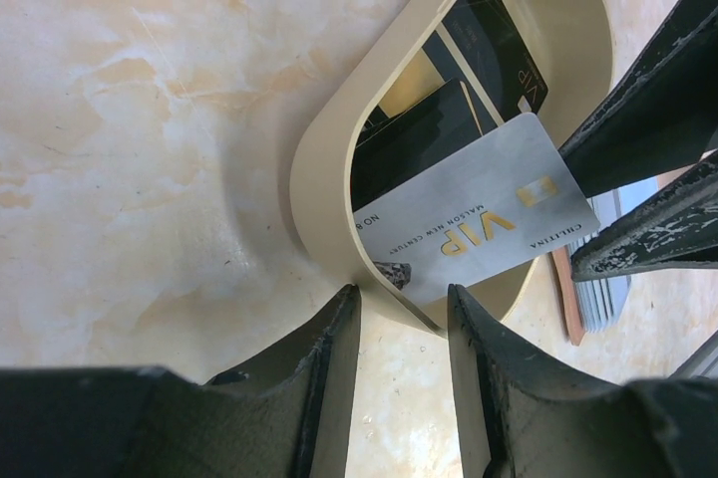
what's the forward distance to the oval tan tray at (x=564, y=27) from the fingertips along the gripper's pointing direction
Report lengths in meters. Leave out the unit.
0.155
From the camera, how far is the grey card at (x=494, y=208) in meters? Leave out the unit.
0.140
left/right distance from the fingertips to the grey card at (x=494, y=208)
Report lengths in meters. Leave out the unit. Count right as positive.
0.030
Align with the oval tan tray at (x=564, y=27): left or right?
right
